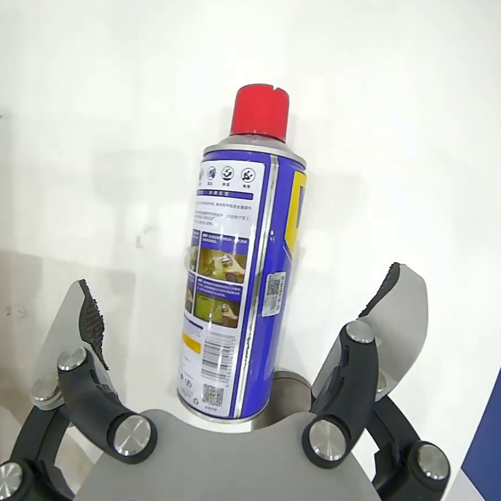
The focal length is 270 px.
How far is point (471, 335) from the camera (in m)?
0.193
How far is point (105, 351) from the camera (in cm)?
23.6
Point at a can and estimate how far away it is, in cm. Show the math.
Pixel: (232, 248)
Edge pixels: (216, 420), (266, 84)
Apparent span = sqrt((266 - 216)**2 + (420 - 84)**2) = 340 px
True span ~ 19.1 cm
Depth = focal length * true span / apparent span = 270 * 19.1 / 340 = 15.2 cm
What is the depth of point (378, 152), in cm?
18.2
